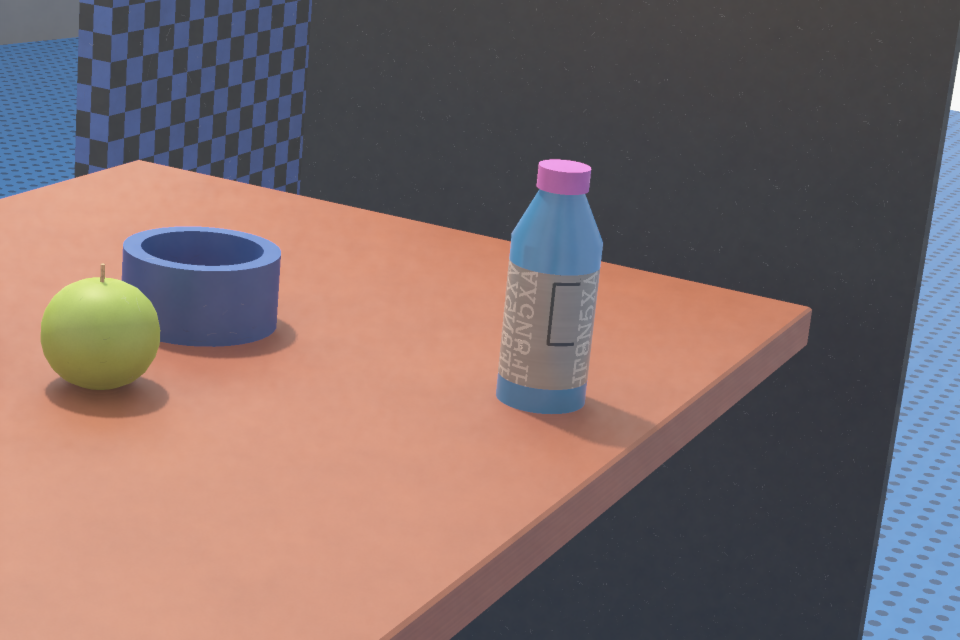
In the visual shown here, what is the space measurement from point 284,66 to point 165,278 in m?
1.821

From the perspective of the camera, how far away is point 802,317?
1.386 metres

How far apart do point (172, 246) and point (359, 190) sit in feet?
2.033

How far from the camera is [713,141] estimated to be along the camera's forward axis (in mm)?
1708

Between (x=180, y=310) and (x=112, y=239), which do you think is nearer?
(x=180, y=310)

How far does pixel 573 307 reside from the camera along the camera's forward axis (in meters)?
1.131

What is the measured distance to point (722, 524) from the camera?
5.876 feet

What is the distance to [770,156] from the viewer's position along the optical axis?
1689mm

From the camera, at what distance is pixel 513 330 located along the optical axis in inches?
44.98

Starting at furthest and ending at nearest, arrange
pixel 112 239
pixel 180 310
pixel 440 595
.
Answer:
pixel 112 239, pixel 180 310, pixel 440 595

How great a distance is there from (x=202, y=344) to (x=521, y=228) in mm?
216

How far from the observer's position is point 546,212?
3.684 feet

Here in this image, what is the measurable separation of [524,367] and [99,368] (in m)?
0.240

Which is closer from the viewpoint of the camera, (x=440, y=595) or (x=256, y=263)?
(x=440, y=595)

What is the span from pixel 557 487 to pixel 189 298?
0.282m

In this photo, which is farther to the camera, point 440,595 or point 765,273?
point 765,273

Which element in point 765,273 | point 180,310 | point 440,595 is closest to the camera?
point 440,595

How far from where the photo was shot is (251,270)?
1.204 m

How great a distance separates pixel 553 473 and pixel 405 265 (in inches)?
14.96

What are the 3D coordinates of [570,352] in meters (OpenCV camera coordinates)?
(0.052, 0.019, 1.140)

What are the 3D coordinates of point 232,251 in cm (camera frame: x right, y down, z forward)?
(-15.8, -4.4, 127.3)

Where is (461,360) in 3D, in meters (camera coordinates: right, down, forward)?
(-0.011, 0.025, 1.225)

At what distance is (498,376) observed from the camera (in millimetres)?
1164
